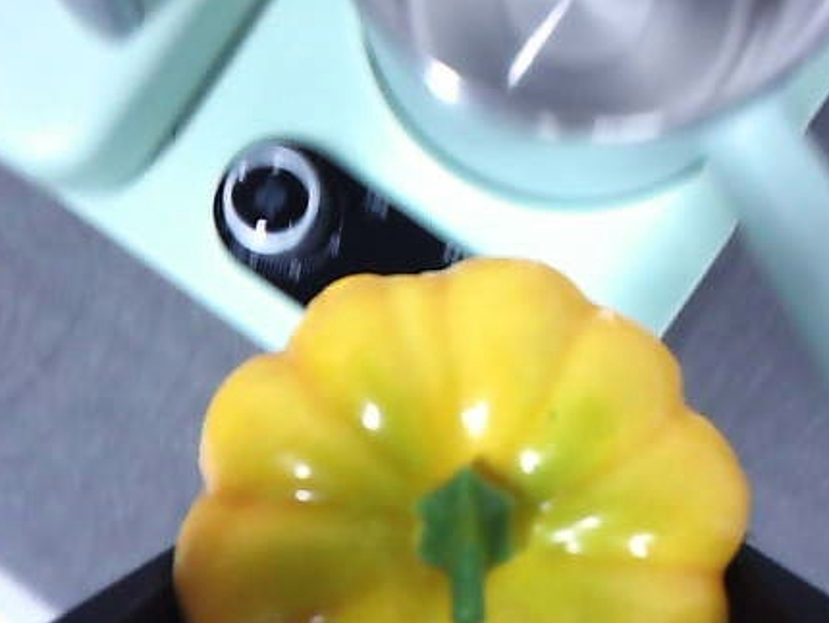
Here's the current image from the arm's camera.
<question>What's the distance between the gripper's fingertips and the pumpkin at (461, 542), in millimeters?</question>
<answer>about 25 mm</answer>
